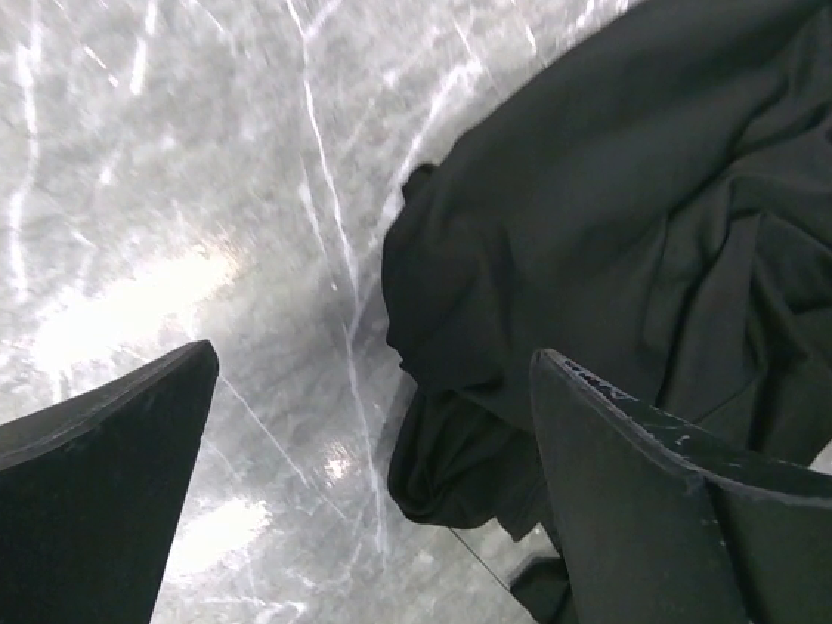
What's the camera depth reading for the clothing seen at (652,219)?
298 mm
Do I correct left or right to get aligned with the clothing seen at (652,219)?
right
